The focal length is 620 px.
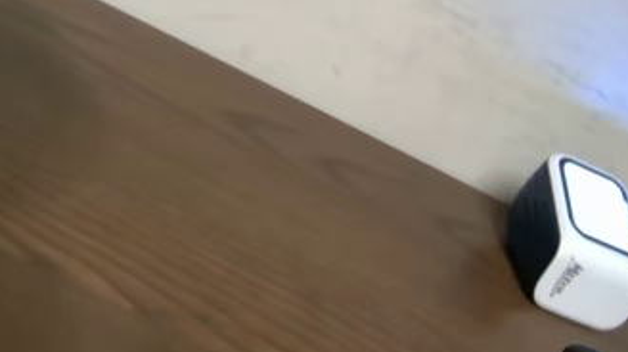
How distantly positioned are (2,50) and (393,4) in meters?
0.33

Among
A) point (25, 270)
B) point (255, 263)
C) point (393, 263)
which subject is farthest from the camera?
point (393, 263)

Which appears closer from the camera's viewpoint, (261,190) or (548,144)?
(261,190)

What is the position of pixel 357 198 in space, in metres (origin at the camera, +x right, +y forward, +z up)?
(0.033, 0.517, -0.018)

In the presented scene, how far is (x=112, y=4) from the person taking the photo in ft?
1.90

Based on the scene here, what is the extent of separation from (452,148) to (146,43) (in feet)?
1.02

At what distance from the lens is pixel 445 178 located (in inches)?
24.78

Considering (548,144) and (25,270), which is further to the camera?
(548,144)

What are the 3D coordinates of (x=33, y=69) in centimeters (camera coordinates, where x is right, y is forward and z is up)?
(-20.4, 43.1, 7.7)

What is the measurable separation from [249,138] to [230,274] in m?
0.16

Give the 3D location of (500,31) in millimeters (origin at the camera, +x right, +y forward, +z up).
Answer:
(163, 568, 129)

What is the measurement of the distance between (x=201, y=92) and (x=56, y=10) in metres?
0.15

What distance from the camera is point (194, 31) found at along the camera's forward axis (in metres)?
0.59

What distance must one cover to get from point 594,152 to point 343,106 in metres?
0.24

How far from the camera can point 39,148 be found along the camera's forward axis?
36.9 centimetres

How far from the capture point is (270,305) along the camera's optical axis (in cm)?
36.6

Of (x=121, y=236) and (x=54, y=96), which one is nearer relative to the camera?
(x=121, y=236)

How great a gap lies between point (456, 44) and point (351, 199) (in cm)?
18.3

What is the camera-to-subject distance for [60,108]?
412 mm

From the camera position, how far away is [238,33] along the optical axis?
0.59 m

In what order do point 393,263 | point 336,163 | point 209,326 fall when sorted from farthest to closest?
point 336,163
point 393,263
point 209,326

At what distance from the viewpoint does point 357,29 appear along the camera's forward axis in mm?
577

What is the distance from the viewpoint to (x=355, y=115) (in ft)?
2.03
